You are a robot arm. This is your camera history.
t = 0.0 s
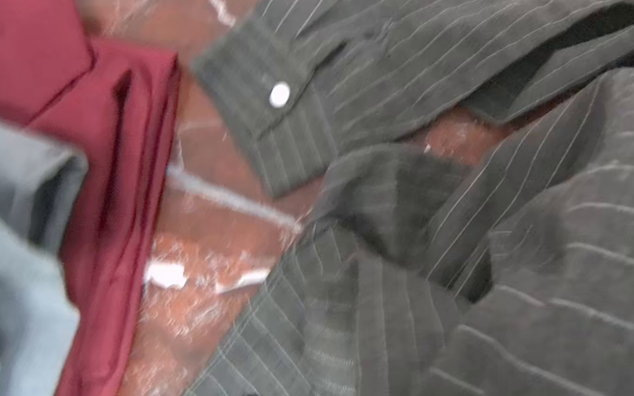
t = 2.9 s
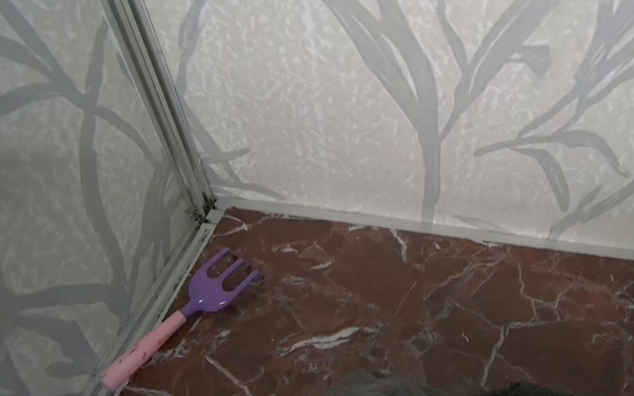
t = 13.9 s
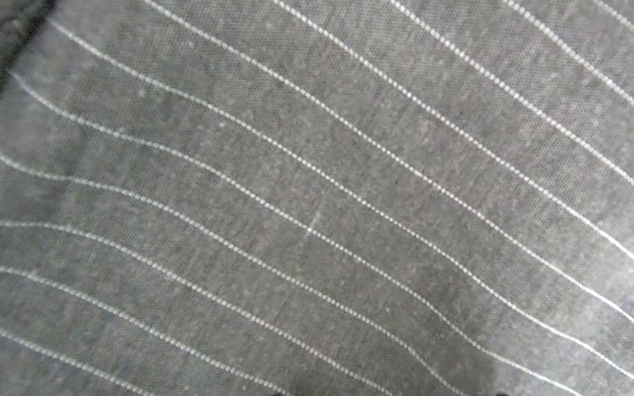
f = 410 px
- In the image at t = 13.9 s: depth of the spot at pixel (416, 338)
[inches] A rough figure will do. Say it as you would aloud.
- Four inches.
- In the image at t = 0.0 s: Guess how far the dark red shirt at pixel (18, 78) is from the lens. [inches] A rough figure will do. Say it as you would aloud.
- Ten inches.
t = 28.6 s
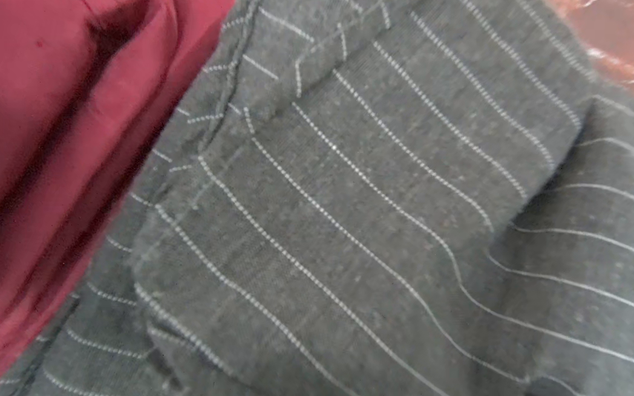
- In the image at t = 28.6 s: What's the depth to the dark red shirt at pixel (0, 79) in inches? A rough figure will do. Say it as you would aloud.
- Four inches.
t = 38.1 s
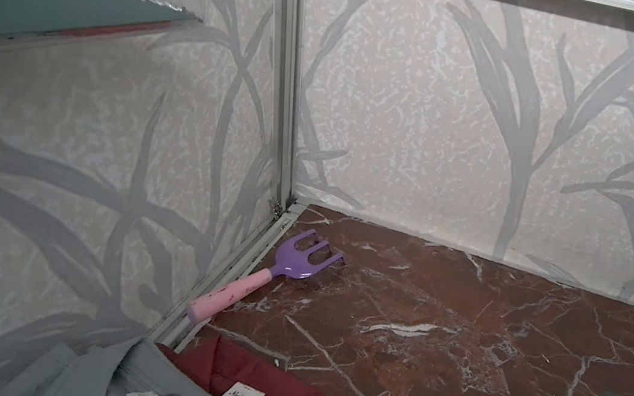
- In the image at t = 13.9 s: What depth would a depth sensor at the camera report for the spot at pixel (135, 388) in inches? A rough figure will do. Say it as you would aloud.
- Four inches.
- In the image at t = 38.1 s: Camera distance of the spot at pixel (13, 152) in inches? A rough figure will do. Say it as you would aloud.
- Fourteen inches.
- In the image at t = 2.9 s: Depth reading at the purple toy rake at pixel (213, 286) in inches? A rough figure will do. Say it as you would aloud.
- Twenty-three inches.
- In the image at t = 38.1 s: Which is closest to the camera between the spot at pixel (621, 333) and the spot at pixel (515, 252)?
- The spot at pixel (621, 333).
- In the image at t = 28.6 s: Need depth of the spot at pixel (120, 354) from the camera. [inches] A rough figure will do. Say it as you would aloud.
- Five inches.
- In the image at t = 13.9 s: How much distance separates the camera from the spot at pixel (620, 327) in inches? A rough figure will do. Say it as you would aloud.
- Four inches.
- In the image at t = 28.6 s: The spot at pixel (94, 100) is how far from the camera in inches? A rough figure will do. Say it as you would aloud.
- Five inches.
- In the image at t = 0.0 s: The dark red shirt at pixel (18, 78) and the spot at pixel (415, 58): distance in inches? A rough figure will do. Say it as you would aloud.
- Nine inches.
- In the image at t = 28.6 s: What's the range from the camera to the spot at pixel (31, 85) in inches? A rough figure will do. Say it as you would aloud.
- Four inches.
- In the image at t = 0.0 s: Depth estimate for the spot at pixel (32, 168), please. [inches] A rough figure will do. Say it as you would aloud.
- Nine inches.
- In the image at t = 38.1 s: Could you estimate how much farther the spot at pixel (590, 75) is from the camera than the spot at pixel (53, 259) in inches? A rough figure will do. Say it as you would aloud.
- Three inches.
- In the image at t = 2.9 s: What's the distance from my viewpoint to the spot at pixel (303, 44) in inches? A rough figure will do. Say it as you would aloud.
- Twenty-one inches.
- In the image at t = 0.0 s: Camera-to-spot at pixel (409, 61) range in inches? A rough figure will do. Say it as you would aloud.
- Ten inches.
